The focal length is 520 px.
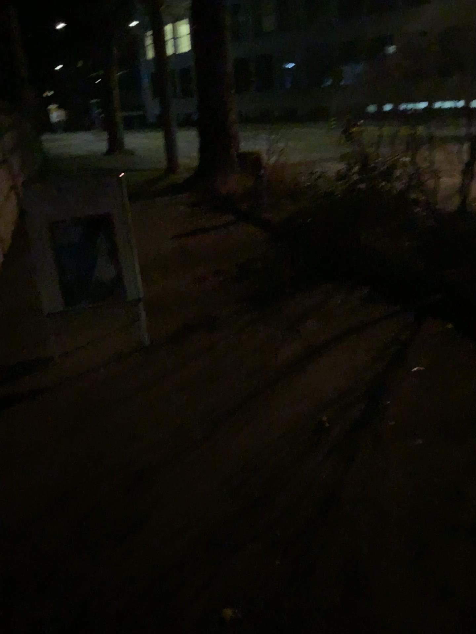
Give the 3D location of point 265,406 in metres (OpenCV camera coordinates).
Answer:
(0.15, 0.51, 2.78)

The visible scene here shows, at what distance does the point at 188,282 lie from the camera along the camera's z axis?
500 centimetres

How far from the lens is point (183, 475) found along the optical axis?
227 cm

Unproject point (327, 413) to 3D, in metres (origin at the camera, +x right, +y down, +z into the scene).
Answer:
(0.46, 0.53, 2.66)

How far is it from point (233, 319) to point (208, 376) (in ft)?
3.17

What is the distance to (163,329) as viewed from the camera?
3.97m

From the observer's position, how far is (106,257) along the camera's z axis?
139 inches

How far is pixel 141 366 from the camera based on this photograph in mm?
3381

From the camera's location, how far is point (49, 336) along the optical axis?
13.0ft

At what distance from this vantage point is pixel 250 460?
2.34m

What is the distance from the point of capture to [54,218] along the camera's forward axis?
135 inches

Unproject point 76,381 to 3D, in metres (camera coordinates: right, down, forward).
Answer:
(-0.99, 0.44, 3.24)

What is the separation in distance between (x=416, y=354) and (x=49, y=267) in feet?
7.88

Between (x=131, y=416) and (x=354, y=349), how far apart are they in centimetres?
147

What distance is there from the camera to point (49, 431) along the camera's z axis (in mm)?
2707
